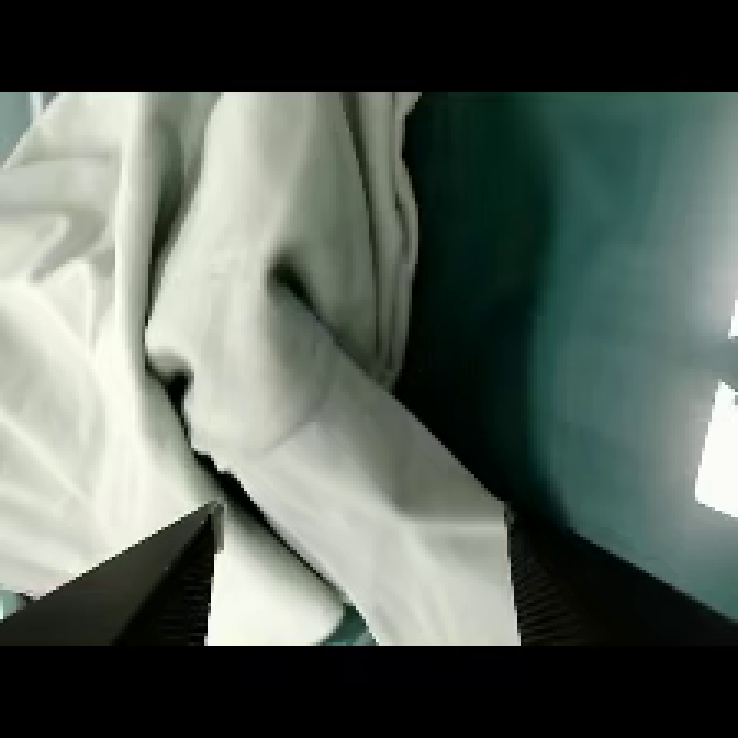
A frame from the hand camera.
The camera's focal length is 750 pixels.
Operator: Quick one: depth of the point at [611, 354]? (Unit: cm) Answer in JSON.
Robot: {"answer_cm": 17.5}
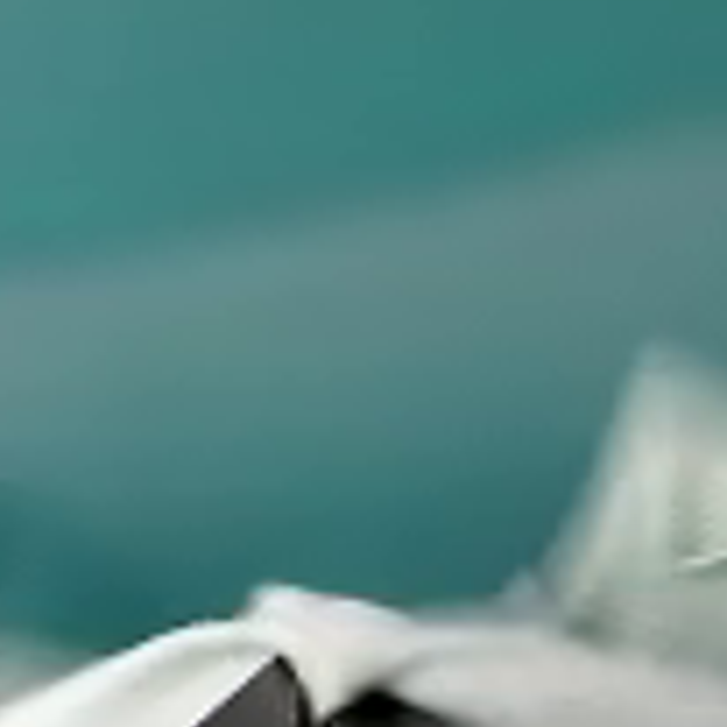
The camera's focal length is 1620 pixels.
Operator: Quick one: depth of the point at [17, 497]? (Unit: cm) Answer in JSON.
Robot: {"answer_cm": 74.6}
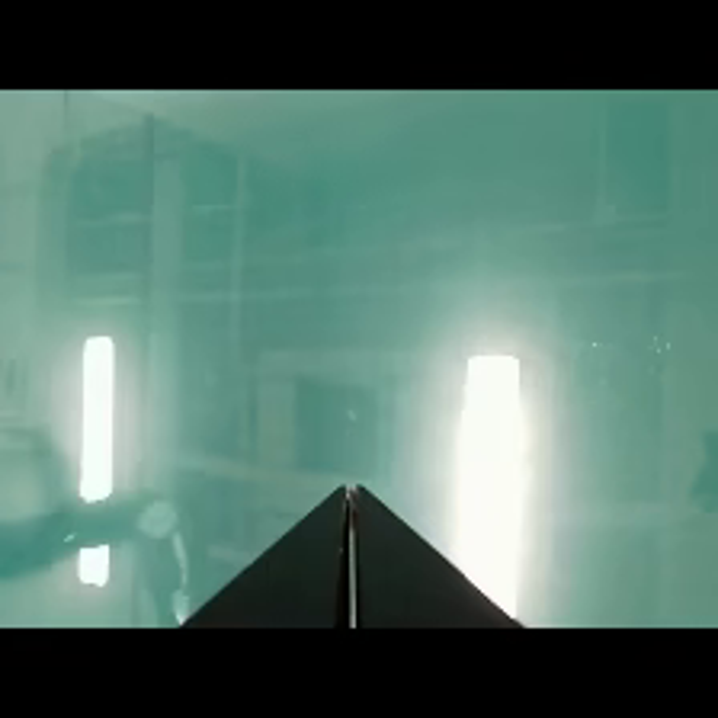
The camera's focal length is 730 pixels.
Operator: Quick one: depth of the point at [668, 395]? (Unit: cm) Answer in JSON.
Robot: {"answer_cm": 34.0}
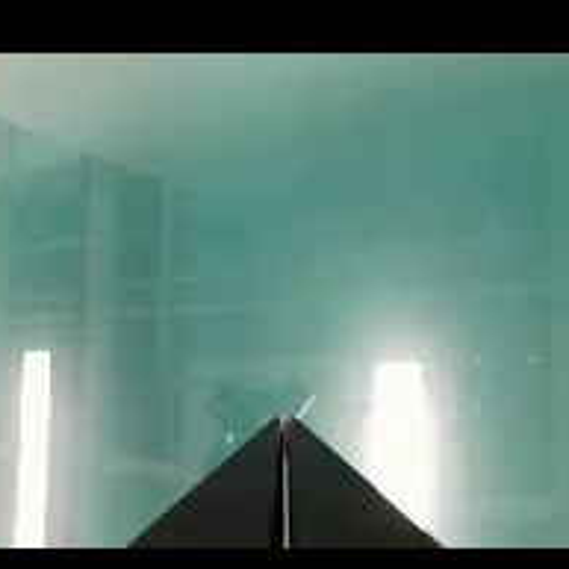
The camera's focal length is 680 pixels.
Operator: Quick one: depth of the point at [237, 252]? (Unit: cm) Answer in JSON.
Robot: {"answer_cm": 47.1}
